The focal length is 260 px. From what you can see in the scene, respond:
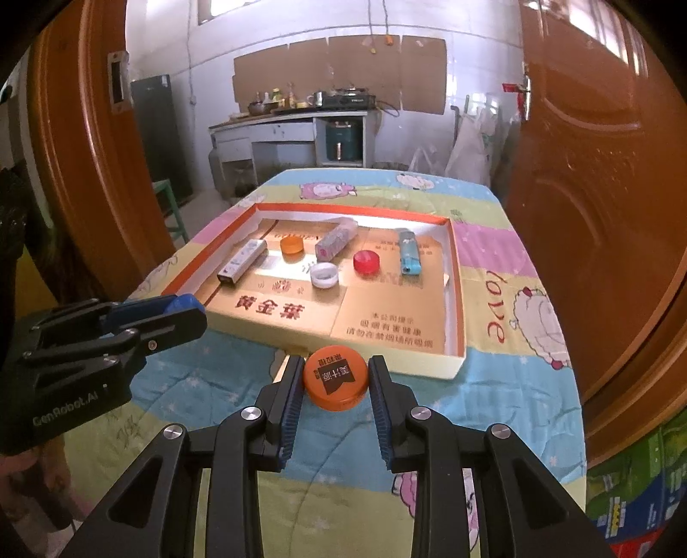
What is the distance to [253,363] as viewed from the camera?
0.216 m

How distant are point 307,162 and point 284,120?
0.438 metres

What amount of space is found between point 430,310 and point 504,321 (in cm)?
8.2

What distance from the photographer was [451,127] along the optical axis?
1.557m

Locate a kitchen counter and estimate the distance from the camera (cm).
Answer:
(292, 116), 138.8 cm

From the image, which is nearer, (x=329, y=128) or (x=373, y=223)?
(x=373, y=223)

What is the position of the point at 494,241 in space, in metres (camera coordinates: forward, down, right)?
(0.347, -0.081, 0.237)

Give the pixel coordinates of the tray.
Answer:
(390,356)

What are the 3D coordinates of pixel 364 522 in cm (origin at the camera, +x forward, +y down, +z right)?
(11.9, 14.2, 1.6)

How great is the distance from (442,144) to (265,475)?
6.961 ft

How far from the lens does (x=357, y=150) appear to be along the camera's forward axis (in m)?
1.573

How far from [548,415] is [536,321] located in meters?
0.113

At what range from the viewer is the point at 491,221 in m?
0.397

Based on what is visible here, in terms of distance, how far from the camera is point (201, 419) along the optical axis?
17.6cm

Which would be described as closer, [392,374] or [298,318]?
[392,374]

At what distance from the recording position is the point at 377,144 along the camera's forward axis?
1.771 m

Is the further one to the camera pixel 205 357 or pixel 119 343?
pixel 205 357

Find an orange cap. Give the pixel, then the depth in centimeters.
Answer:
(336, 378), 11.2 centimeters

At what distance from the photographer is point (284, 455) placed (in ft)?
0.231

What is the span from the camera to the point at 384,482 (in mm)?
140
